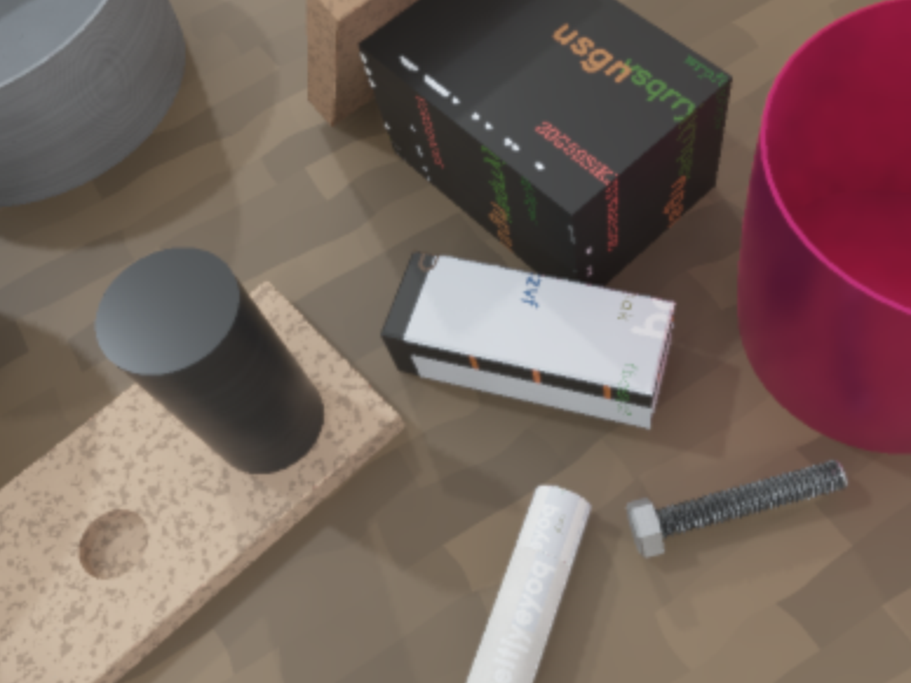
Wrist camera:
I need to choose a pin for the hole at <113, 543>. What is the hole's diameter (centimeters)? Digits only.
1.8
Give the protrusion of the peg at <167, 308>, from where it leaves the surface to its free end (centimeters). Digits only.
6.1
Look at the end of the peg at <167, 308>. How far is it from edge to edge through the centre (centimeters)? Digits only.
3.0
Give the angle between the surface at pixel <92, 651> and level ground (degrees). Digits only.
0
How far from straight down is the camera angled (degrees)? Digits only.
29
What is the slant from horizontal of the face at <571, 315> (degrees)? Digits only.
0
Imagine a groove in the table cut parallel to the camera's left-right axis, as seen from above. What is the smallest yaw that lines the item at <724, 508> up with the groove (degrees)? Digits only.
12
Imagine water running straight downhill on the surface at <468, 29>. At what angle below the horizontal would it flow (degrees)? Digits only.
0
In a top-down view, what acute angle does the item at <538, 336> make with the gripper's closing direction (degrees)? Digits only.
17
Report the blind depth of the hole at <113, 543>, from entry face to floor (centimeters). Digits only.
0.6
